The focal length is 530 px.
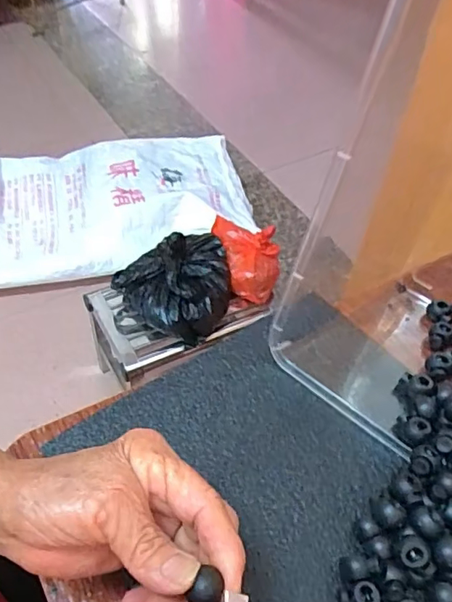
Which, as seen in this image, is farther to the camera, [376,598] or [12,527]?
[376,598]

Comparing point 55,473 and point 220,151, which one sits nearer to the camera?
point 55,473

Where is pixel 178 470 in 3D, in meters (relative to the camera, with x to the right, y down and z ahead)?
(-0.022, 0.079, 0.231)

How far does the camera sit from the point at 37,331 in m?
1.12

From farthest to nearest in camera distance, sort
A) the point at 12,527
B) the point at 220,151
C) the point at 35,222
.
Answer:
the point at 220,151
the point at 35,222
the point at 12,527

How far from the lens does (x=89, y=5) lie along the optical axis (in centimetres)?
214.1

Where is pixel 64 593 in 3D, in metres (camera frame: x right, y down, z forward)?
(-0.095, 0.172, 0.277)

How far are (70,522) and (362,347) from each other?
0.28 metres

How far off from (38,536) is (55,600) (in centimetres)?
9.3

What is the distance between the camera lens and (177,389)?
0.37 meters

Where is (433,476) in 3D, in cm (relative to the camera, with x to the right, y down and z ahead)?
(12.5, 10.9, 32.1)

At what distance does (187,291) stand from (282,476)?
1.606 ft

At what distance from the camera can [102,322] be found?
2.824 feet

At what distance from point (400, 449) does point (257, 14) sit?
2094 mm

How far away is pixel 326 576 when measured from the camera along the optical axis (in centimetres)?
28.7

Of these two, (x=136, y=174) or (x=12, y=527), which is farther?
(x=136, y=174)

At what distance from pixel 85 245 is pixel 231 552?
1.03m

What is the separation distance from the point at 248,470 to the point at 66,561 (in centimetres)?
13.8

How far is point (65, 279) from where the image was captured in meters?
1.13

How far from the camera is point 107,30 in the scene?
2.07 metres

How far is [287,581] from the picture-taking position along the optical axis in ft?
0.93

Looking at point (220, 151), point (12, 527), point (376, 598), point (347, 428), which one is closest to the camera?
point (12, 527)

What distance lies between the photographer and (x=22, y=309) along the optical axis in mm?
1123
